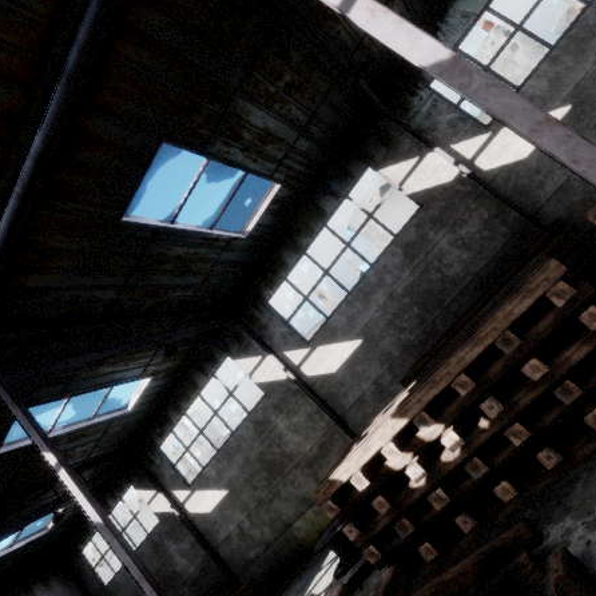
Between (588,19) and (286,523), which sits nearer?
(588,19)

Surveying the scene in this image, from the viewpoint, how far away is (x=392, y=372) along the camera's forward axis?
12875 mm

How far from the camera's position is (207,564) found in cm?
1682

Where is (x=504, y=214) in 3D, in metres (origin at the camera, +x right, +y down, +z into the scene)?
(5.38, -2.17, 11.17)

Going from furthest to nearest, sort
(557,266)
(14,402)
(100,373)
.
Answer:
(100,373)
(14,402)
(557,266)

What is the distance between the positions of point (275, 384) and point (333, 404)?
6.95 feet

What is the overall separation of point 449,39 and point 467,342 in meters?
9.23

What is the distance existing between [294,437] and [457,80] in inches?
496

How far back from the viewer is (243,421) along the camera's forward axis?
15.4m

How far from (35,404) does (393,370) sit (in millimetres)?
9998

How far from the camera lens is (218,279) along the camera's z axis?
43.9ft

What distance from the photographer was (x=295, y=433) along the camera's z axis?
14.5m

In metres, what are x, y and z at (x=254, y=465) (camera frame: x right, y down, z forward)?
(-1.56, 6.03, 15.36)

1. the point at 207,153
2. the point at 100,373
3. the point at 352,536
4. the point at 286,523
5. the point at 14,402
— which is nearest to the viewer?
the point at 352,536

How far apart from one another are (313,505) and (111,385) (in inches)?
306

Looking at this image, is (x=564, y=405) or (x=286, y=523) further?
(x=286, y=523)

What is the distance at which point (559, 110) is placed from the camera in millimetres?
10426

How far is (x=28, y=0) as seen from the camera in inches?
205

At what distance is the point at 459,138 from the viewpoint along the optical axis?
11414mm

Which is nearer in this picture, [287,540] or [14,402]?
[14,402]

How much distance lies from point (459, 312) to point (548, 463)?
263 inches

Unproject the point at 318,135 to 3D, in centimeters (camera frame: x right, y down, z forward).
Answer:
(57, -442, 1166)

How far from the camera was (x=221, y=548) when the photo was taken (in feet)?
54.0
